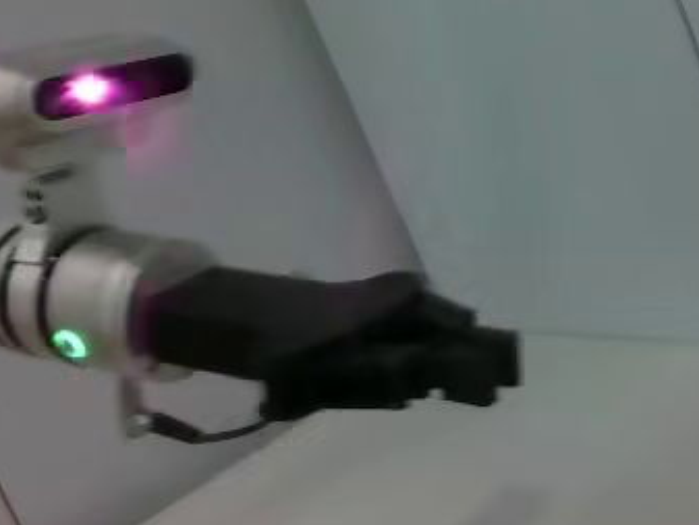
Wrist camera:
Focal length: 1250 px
How far off is pixel column 538, row 252 from whoever took this picture? Tell me briefly.
=> 90.9 cm.
How far off is pixel column 320, row 212 from whoever took this picture? Tell me briefly.
=> 105.3 cm.
How far off is pixel column 191, row 476 from whoever took this picture? Tell me briefly.
=> 100.4 cm.
How far off is pixel column 129, row 254 from whoever took this picture? Tell me briefly.
=> 55.6 cm.
How far off is pixel column 166, row 212 from whoever took this picture? Tell me briefly.
=> 100.0 cm.
